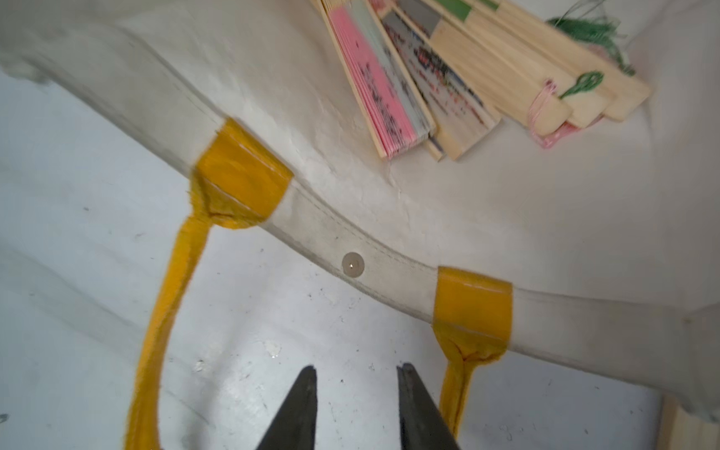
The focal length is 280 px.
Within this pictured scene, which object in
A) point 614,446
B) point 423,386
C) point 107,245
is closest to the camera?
point 423,386

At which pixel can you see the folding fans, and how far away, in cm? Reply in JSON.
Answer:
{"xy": [467, 69], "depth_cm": 18.5}

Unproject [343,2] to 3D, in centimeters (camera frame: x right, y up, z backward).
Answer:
(-1.1, 14.1, -18.8)

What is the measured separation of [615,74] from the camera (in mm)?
167

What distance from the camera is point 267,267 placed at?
0.20 m

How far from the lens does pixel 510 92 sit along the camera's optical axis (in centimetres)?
18.0

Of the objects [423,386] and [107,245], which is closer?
[423,386]

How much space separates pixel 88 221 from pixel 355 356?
219 mm

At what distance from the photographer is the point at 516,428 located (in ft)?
0.55

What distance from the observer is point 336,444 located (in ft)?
0.55

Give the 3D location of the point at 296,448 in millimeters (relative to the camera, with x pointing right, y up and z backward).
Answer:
(-15, -48, -65)

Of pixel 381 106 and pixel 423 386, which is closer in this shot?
pixel 423 386

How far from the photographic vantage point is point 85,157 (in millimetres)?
224

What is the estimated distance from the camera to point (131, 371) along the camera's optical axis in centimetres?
18.2

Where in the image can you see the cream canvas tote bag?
(531, 212)

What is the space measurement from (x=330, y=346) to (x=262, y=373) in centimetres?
4.5

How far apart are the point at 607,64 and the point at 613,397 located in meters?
0.19

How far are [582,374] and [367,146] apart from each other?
18.5 cm

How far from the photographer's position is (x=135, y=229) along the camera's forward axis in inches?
8.15
